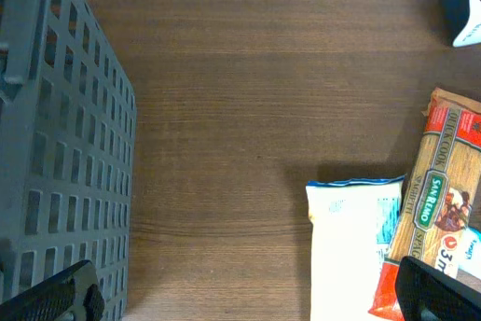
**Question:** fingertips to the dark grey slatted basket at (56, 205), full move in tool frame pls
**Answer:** 13.0cm to the left, 4.0cm down and 10.0cm forward.

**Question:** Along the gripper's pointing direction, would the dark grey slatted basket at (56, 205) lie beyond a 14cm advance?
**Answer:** No.

